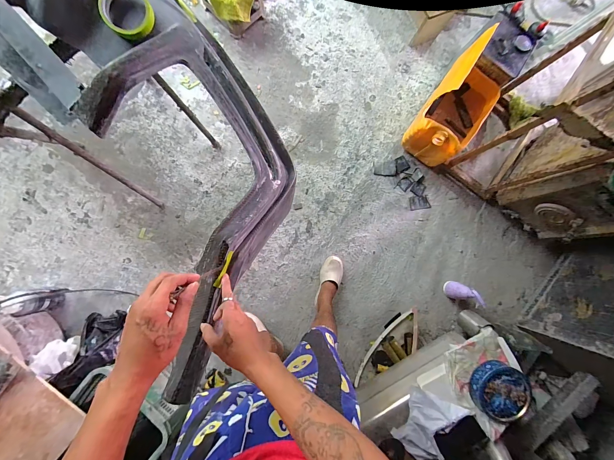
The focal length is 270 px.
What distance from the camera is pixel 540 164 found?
4.231 feet

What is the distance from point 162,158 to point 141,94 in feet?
1.108

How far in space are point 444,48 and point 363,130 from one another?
0.746 m

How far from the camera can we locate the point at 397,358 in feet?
3.935

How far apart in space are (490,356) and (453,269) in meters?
0.500

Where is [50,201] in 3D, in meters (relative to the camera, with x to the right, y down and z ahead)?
(-1.175, -0.131, 1.220)

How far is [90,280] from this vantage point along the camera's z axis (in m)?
1.210

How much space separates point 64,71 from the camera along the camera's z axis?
477 mm

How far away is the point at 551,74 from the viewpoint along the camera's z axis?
1.633 meters

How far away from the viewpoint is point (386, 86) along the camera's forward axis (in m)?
1.459

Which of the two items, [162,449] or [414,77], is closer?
[162,449]

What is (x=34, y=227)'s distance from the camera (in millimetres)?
1204

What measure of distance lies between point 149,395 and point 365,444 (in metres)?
0.926

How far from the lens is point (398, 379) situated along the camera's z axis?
3.377 feet

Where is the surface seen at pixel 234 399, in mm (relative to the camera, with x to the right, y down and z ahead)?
(-186, 432, 678)

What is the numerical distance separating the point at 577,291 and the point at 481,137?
0.896m

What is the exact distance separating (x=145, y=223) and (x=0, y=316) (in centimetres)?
58.3

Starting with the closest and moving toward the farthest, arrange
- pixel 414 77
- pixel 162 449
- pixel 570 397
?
pixel 162 449 < pixel 570 397 < pixel 414 77

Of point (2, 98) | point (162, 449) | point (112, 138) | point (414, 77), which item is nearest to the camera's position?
point (2, 98)

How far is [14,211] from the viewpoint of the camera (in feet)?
4.049

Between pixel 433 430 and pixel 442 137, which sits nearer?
pixel 433 430

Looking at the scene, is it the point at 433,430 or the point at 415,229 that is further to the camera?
the point at 415,229

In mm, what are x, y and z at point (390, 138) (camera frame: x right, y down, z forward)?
(446, -490, 1425)
